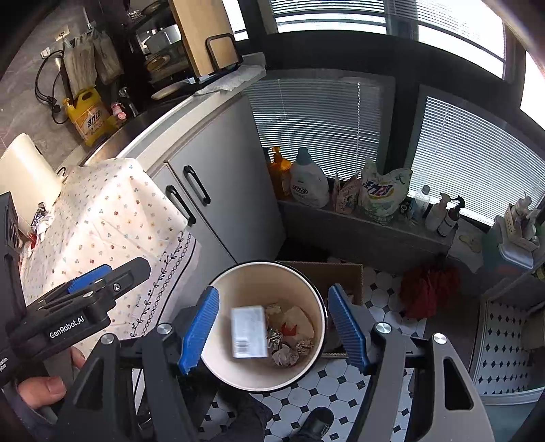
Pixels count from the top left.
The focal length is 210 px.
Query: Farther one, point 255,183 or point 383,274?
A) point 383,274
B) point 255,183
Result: A) point 383,274
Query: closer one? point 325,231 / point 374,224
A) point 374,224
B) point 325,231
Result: A) point 374,224
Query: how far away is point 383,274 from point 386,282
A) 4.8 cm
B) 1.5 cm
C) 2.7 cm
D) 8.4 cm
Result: A) 4.8 cm
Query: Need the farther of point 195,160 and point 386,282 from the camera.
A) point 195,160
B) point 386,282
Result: B) point 386,282
